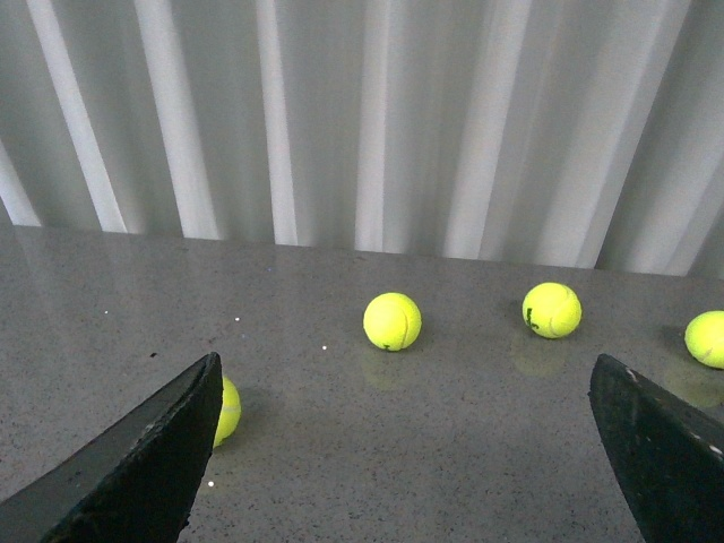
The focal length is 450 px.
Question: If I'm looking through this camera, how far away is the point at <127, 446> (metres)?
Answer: It's about 0.070 metres away.

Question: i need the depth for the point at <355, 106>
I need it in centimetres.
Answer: About 65.4 centimetres from the camera.

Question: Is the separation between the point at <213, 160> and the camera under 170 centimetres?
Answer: yes

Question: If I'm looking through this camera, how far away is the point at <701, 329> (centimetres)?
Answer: It's roughly 54.1 centimetres from the lens.

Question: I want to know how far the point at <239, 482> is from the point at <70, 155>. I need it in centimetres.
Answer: The distance is about 64.6 centimetres.

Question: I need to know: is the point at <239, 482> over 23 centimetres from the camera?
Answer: yes

